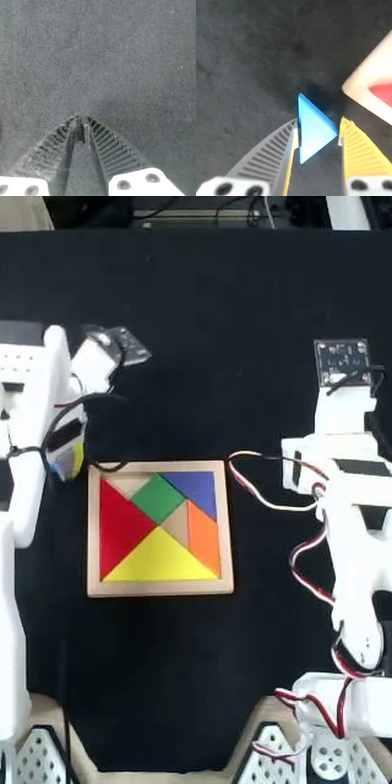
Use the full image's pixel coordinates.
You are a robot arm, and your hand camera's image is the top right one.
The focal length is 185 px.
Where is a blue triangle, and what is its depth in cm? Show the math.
Position in the image: (312, 131)
Endpoints: (300, 128), (335, 127)
Apparent size = √((335 − 300)² + (128 − 127)²) = 35 px
Physical size ≈ 2.3 cm
Depth = focal length × physical size ÷ apparent size = 185 × 2.3 ÷ 35 = 12.2 cm
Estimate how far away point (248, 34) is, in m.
0.099
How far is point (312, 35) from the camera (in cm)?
10.1
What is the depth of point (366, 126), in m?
0.136
